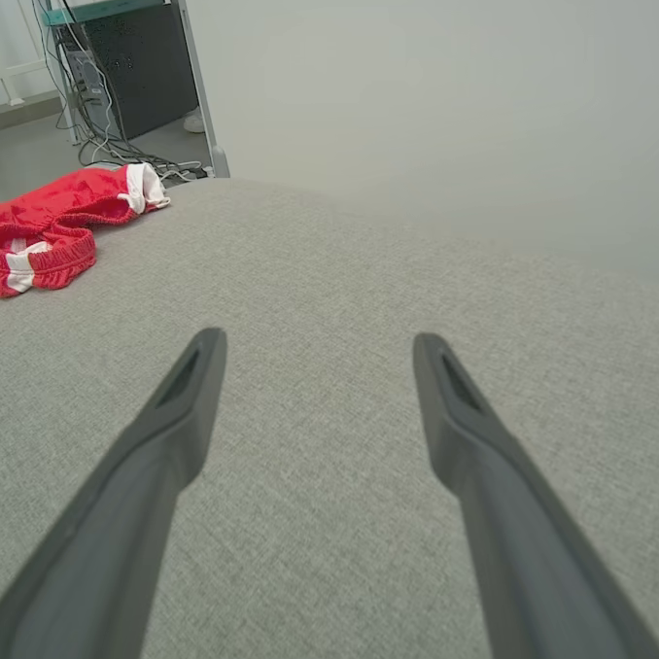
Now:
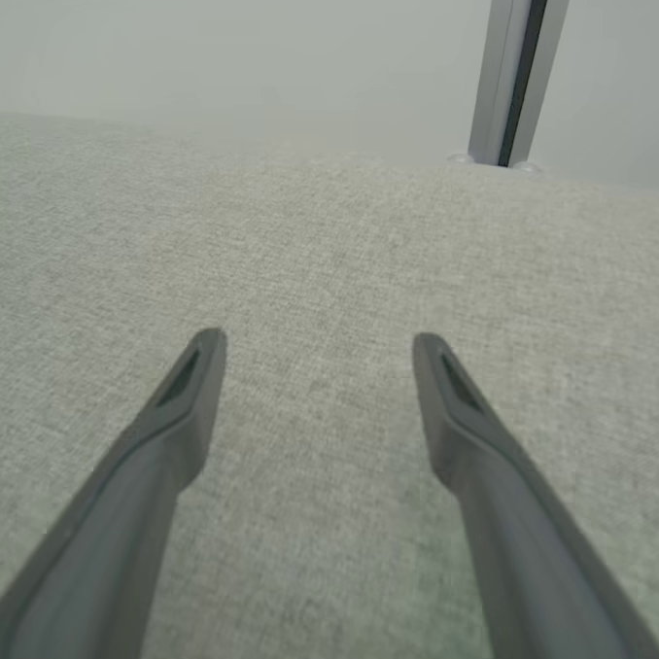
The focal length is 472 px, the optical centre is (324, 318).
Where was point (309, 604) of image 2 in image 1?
out of view
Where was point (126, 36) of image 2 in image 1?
[421, 127]
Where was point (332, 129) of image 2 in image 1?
[612, 234]
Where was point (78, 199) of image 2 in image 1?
[511, 338]
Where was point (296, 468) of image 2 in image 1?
out of view
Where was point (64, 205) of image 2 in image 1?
[504, 343]
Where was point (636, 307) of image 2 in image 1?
out of view
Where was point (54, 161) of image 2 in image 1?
[460, 287]
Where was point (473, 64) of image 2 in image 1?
out of view
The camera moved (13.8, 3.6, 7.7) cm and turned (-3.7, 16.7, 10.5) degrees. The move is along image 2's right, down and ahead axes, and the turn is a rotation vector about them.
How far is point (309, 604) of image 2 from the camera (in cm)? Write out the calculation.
Same point in image 1: out of view, so can't triangulate
Depth by eye ≈ 8.7 cm
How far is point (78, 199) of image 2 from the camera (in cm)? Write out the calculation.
Same point in image 1: (511, 338)
Lens distortion: small
Corrected for the turn = (511, 338) rotated by (3.7, -16.7, -10.5) degrees = (363, 287)
Shift in x = 363 − 78 = 285 px
Pixels from centre = 363 − 324 = 39 px
Depth = (focal length × move right − pixels from centre × move ahead) / shift = (472 × 13.8 − 39 × 7.7) / 285 = (6513.6 − 300.3) / 285 = 6213.3 / 285 = 21.8 cm
